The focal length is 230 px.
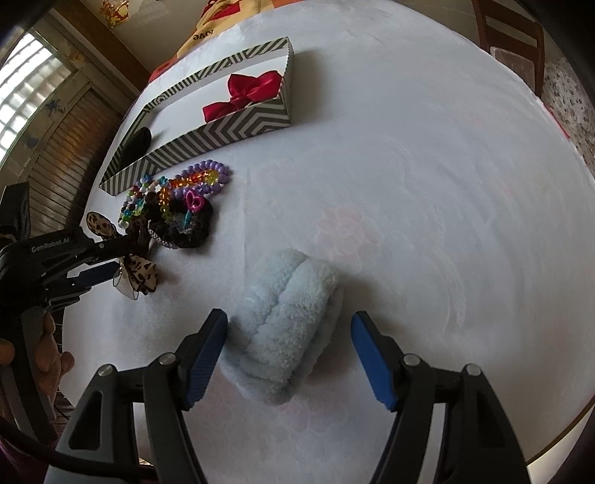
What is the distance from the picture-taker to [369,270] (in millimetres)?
134

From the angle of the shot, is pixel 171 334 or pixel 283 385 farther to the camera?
pixel 171 334

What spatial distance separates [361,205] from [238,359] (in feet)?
0.405

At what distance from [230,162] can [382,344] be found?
203mm

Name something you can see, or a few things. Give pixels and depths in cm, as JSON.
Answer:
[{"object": "striped box", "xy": [208, 136], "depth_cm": 20.5}]

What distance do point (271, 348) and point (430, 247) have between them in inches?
4.44

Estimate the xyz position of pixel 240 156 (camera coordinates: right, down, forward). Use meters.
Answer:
(-0.046, -0.096, 0.206)

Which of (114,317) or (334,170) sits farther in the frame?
(114,317)

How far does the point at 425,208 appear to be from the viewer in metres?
0.133

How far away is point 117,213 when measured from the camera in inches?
10.81

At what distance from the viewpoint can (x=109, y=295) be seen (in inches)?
8.70

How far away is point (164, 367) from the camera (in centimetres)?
6.7

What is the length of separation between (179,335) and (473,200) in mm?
252

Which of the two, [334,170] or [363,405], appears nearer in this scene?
[363,405]

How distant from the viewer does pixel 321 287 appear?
11.1cm

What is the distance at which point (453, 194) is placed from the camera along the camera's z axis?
0.420 feet

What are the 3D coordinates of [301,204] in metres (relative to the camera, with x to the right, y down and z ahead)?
(0.011, -0.037, 0.165)

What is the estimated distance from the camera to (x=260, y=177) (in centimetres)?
18.8
